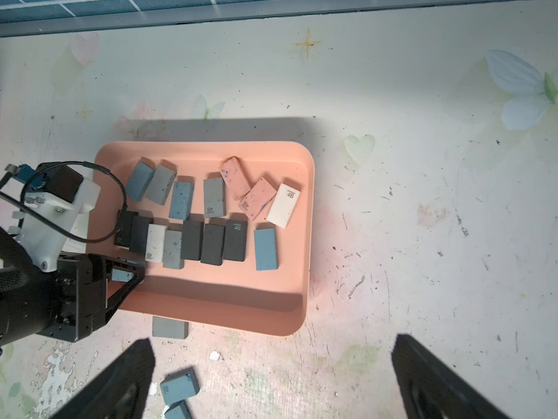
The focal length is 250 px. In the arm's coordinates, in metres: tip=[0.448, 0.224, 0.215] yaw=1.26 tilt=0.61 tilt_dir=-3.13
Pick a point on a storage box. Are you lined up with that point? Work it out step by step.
Storage box: pixel (223, 297)
Where the gripper would land if lowered vertically: (302, 271)
Gap right in the image ≈ -0.098 m
Gap up in the image ≈ -0.035 m
Image right, in the arm's axes = (cos(yaw), sin(yaw)) = (cos(1.26), sin(1.26)) = (0.306, 0.952)
Image up, in the arm's axes = (-sin(yaw), cos(yaw)) = (-0.952, 0.306)
Move = gap right · image right + gap up · image up = -0.098 · (0.306, 0.952) + (-0.035) · (-0.952, 0.306) = (0.003, -0.104) m
Target = tip + move = (0.448, 0.224) + (0.003, -0.104) = (0.451, 0.120) m
Length of the move = √(0.003² + (-0.104)²) = 0.104 m
Lined up (within 0.02 m)? 0.104 ≥ 0.02, so no
